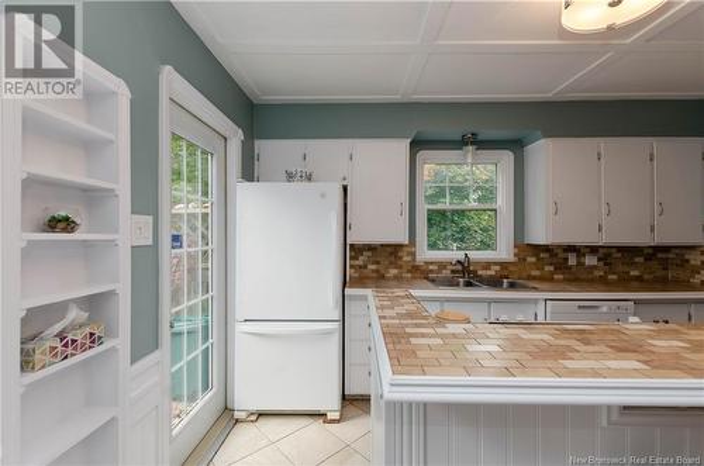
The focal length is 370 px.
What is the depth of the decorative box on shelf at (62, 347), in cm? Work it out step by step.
Endpoints: (20, 359), (104, 335)
Physical size ≈ 24.4 cm
Size in the image = √((104 - 20)² + (359 - 335)²) = 87 px
Depth = focal length · physical size / size in the image = 370 · 24.4 / 87 = 103.8 cm
